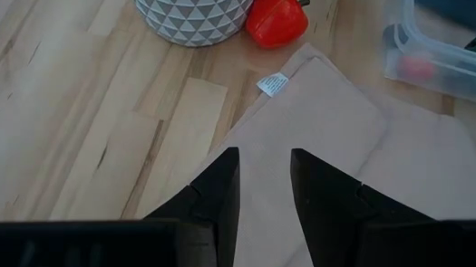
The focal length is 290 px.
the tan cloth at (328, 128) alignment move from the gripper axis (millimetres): right by 74, then down by 54
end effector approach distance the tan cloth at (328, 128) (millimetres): 162
